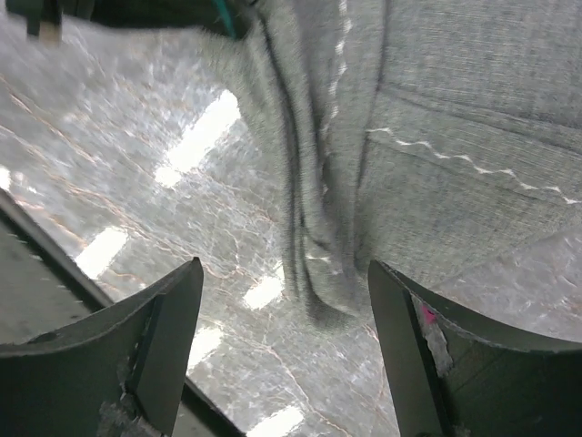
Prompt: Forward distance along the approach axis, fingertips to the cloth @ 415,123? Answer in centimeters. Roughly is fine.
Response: about 10 cm

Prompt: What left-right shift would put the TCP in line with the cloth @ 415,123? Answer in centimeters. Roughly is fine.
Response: right: 8 cm

